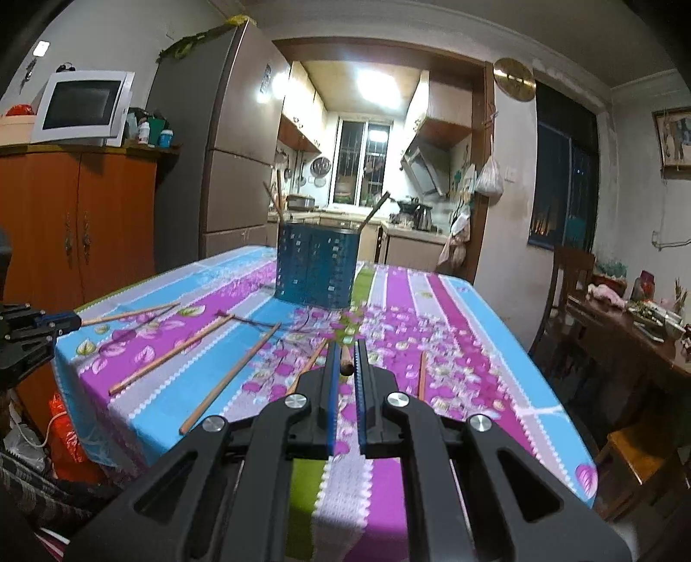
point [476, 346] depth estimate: 0.39 m
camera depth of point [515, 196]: 1.40 m
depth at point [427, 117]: 1.59 m
